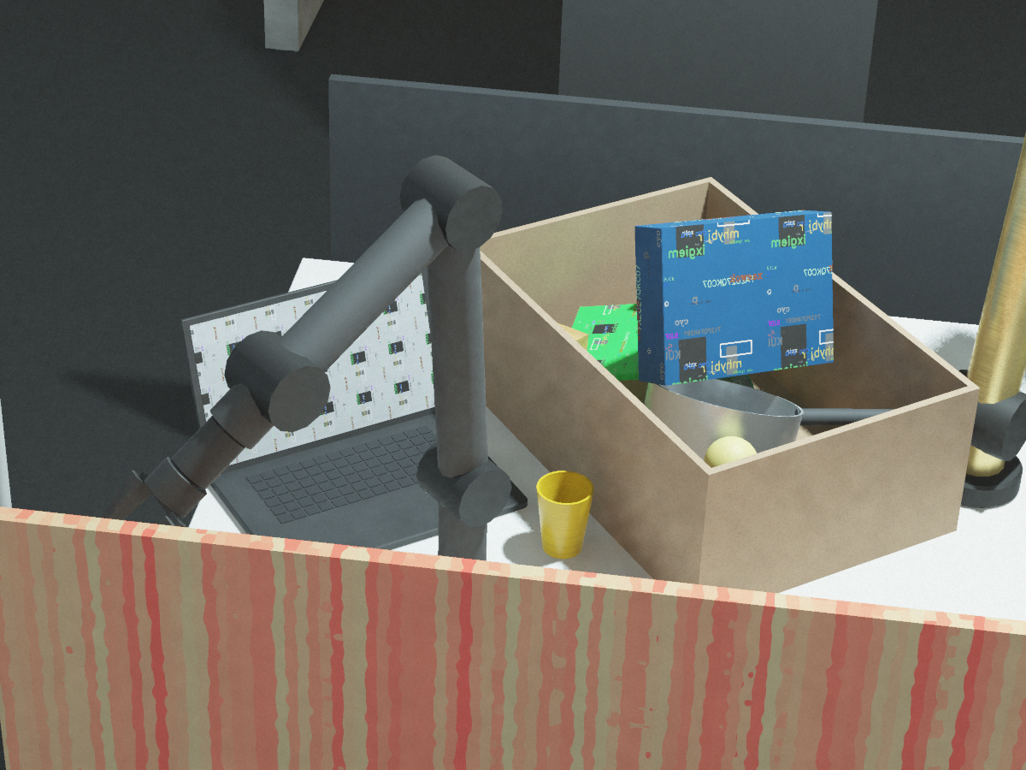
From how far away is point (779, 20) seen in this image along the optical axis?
13.748 feet

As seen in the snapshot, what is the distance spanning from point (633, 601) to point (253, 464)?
106.3 centimetres

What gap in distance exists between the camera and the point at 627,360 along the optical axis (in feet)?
10.45

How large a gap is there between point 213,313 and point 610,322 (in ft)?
1.81

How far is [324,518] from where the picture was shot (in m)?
3.05

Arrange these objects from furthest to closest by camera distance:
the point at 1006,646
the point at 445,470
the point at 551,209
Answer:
the point at 551,209
the point at 445,470
the point at 1006,646

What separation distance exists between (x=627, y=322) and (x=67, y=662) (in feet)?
3.82

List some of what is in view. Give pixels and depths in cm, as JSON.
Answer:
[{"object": "box", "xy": [734, 296], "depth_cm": 303.7}]

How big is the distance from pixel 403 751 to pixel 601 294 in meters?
1.19

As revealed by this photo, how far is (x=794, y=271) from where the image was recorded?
3.09 metres

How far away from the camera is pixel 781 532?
2.91 meters

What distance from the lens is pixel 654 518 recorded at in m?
2.94

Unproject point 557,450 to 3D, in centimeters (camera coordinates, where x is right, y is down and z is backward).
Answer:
(5.7, 8.5, -313.3)

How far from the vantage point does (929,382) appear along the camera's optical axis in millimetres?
3038

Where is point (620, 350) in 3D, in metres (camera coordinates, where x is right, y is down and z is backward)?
(0.143, -0.046, -3.210)

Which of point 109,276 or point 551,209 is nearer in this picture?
point 551,209

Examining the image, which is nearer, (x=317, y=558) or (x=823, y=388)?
(x=317, y=558)

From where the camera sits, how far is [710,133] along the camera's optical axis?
144.80 inches
